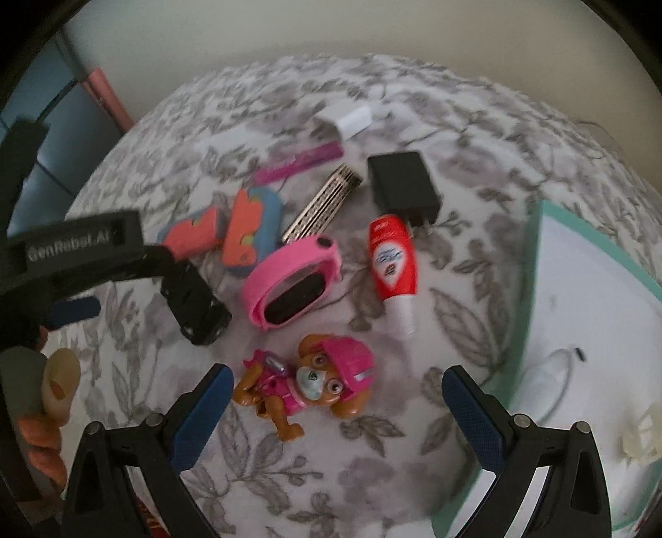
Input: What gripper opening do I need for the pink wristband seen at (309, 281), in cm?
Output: 5.8cm, roughly.
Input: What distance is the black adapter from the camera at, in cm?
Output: Somewhere near 15.4cm.
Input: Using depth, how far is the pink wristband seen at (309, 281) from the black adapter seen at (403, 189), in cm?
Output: It comes to 8.6cm.
